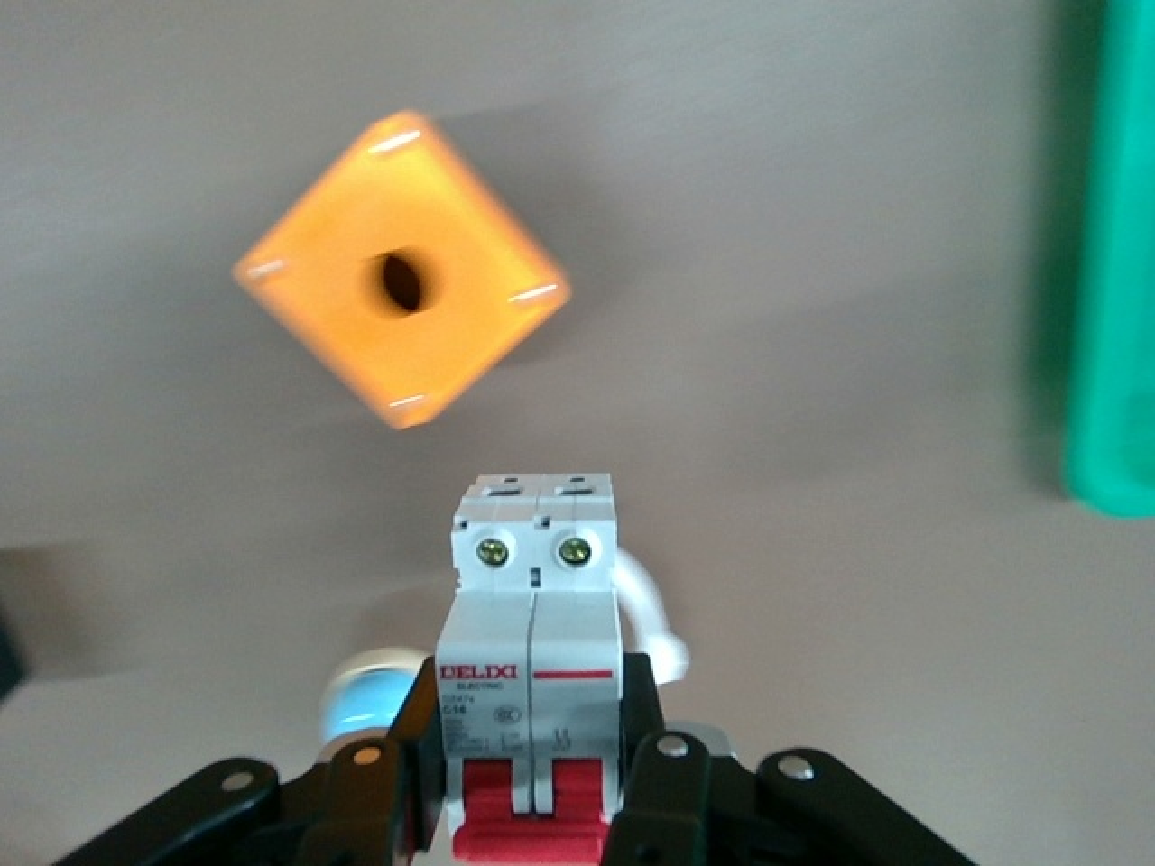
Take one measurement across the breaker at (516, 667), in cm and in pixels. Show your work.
True size ≈ 3.5 cm
Opposite edges: (437, 667), (621, 667)
Apparent size = 621 - 437 = 184 px
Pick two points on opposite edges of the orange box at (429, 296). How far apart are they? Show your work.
True size ≈ 7.9 cm
Opposite edges: (317, 183), (495, 362)
Apparent size = sqrt((495 - 317)^2 + (362 - 183)^2) = 252 px
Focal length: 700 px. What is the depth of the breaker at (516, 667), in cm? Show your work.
Depth = focal length * true size / apparent size = 700 * 3.5 / 184 = 13.3 cm
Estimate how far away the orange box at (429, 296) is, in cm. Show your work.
Depth = focal length * true size / apparent size = 700 * 7.9 / 252 = 21.9 cm
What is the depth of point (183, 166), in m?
0.269
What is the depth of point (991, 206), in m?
0.289
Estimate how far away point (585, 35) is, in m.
0.258
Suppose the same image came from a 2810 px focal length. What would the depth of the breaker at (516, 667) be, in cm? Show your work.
Depth = focal length * true size / apparent size = 2810 * 3.5 / 184 = 53.5 cm
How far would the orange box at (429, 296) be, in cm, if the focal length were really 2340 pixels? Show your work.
Depth = focal length * true size / apparent size = 2340 * 7.9 / 252 = 73.4 cm
